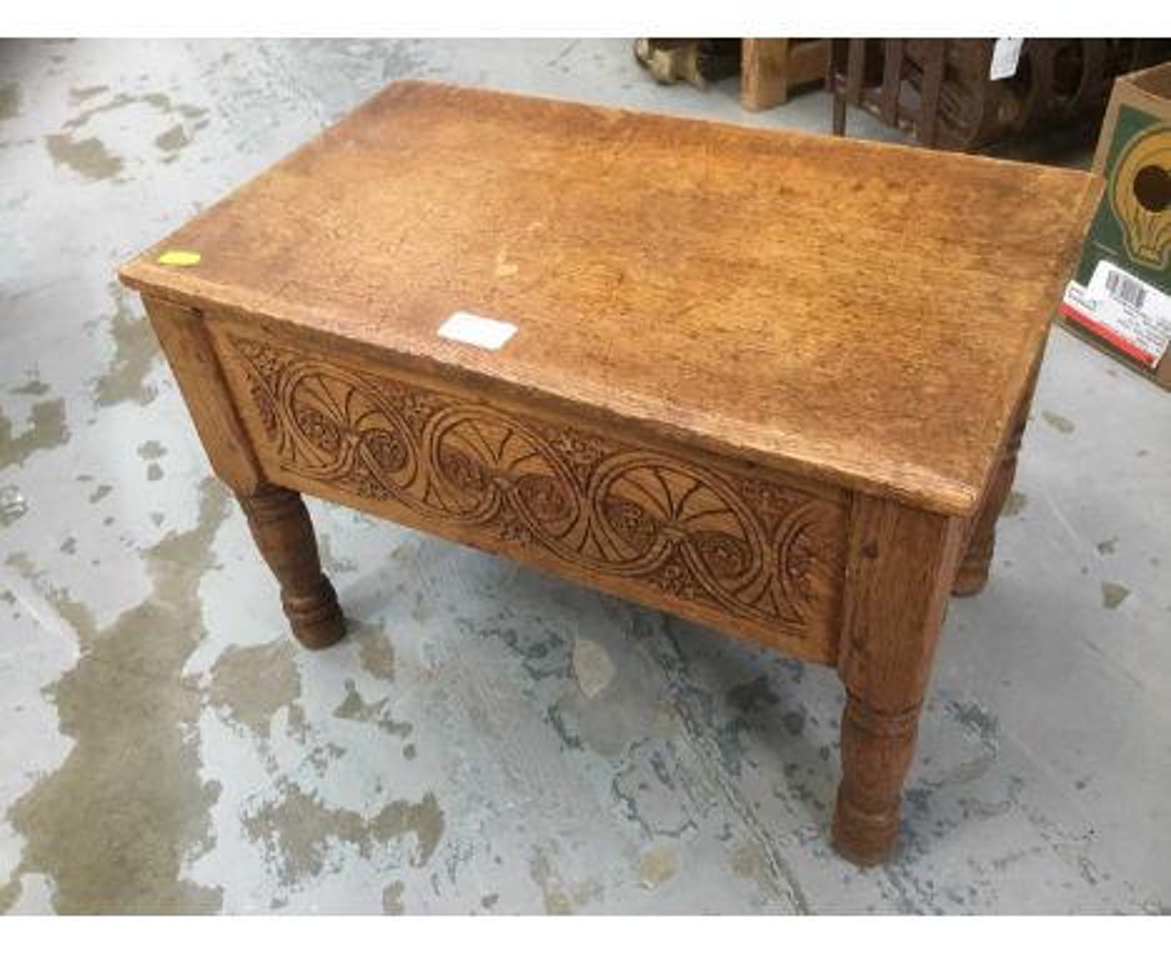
**How about the turned wooden leg at <887, 661>, does it exceed 1.5in across?
[a] No
[b] Yes**
b

**The white paper label at <476, 331> length?
[a] 0.9in
[b] 2.0in
[c] 0.4in**
b

**What length does the carved front panel have?
[a] 9.8in
[b] 17.4in
[c] 54.3in
[d] 30.7in**
b

